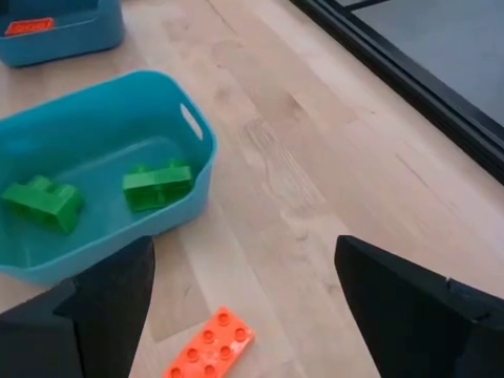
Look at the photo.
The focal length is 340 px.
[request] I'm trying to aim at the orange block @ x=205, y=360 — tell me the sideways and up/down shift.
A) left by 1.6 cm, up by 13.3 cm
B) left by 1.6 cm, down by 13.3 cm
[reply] B) left by 1.6 cm, down by 13.3 cm
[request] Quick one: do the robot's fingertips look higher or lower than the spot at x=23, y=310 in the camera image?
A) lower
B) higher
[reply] B) higher
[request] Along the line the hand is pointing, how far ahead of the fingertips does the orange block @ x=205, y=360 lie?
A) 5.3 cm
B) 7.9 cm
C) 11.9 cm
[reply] B) 7.9 cm
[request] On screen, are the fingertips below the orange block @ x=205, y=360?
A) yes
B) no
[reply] B) no
